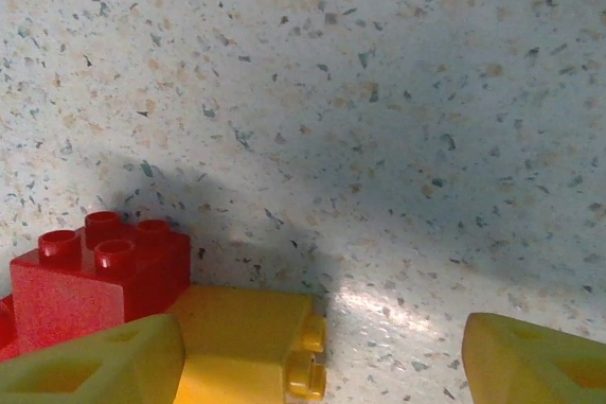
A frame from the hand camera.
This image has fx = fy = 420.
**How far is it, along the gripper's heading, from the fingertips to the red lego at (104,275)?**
It's 0.9 centimeters.

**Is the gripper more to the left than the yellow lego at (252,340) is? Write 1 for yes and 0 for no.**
0

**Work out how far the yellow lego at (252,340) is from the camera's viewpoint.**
It's 9.9 centimeters away.

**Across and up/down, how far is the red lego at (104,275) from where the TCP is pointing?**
5.1 centimeters to the left and 0.9 centimeters up, roughly.

